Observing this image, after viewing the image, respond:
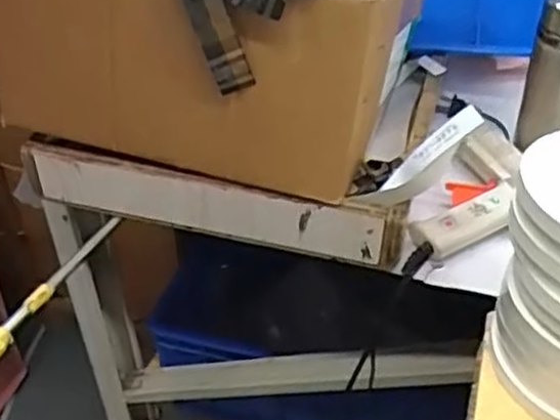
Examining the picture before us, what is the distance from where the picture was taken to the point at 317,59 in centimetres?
62.1

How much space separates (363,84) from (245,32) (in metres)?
0.11

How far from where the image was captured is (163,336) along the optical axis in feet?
3.56

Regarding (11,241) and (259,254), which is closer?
(259,254)

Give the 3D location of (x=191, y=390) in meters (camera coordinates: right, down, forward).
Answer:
(-0.126, 0.259, 1.055)

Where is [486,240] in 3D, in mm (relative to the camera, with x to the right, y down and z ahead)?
(204, 30, 735)

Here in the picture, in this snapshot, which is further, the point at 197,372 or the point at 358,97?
the point at 197,372

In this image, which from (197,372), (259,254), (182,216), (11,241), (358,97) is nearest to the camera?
(358,97)

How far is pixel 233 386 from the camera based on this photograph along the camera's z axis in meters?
1.02

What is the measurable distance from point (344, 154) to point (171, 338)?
1.722 feet

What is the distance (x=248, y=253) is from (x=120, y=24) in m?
0.58

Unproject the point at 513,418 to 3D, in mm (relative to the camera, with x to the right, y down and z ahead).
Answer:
(178, 159, 569)

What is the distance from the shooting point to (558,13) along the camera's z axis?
2.331 ft

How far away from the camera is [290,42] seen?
613mm

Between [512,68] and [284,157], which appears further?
[512,68]

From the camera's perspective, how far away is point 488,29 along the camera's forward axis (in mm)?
899

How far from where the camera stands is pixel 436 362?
87.1 centimetres

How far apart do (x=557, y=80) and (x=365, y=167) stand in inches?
8.35

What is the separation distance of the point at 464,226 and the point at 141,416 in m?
0.75

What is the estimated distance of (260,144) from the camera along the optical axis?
0.71 meters

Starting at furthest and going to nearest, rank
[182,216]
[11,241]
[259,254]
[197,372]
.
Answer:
[11,241] > [259,254] > [197,372] > [182,216]

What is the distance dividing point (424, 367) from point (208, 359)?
1.139 ft

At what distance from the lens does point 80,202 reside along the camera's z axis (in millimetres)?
772
